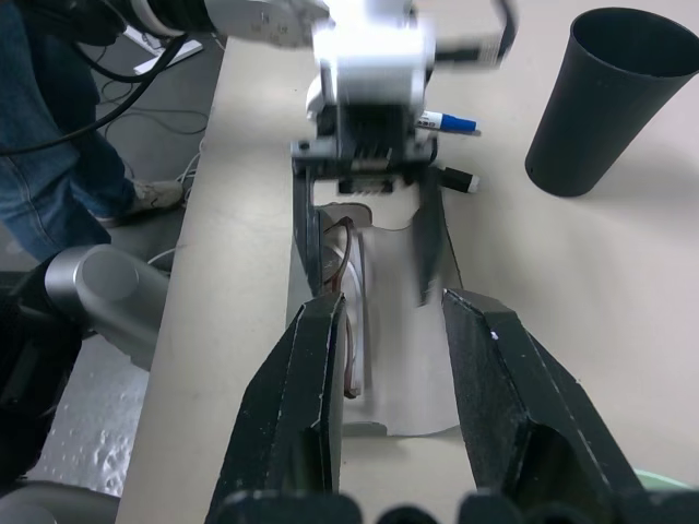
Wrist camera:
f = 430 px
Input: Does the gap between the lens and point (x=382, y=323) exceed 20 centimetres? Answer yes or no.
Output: yes
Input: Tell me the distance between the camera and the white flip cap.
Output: no white flip cap in view
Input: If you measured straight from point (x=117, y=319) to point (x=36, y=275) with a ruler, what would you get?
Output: 7.8 centimetres
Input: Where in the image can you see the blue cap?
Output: (x=447, y=123)
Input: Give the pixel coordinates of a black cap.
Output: (x=459, y=181)
